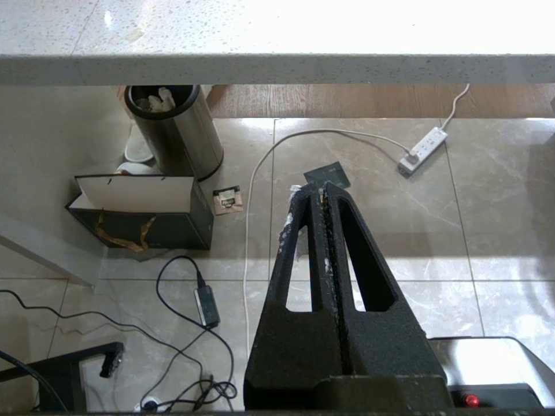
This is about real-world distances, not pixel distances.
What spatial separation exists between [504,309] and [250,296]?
29.65 inches

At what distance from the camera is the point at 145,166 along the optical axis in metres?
1.298

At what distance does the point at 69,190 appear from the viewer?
3.736ft

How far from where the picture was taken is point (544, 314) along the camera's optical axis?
3.478ft

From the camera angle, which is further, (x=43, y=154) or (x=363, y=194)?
(x=363, y=194)

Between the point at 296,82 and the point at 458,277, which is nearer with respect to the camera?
the point at 296,82

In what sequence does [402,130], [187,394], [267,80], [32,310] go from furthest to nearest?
[402,130] > [32,310] > [187,394] > [267,80]

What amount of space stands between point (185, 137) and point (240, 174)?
9.84 inches

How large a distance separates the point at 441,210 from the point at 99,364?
114.2cm

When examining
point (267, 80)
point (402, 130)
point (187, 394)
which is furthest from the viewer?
point (402, 130)

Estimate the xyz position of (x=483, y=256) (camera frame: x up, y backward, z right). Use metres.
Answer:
(-0.151, -1.144, 0.643)

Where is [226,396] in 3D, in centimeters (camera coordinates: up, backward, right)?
(-51.1, -100.5, -13.7)

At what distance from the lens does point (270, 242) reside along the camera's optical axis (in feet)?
3.908

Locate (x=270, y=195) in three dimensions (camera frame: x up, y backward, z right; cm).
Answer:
(4.4, -126.5, -2.4)

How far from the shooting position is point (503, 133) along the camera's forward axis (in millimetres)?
1331

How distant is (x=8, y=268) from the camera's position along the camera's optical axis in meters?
1.234

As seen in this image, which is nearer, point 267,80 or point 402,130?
point 267,80

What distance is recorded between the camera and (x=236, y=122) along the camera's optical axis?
55.52 inches

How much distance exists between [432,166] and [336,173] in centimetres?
33.9

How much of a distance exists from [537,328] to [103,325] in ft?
4.176

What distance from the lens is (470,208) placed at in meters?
1.213

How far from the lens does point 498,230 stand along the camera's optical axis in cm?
117.7

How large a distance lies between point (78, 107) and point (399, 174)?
1047 mm
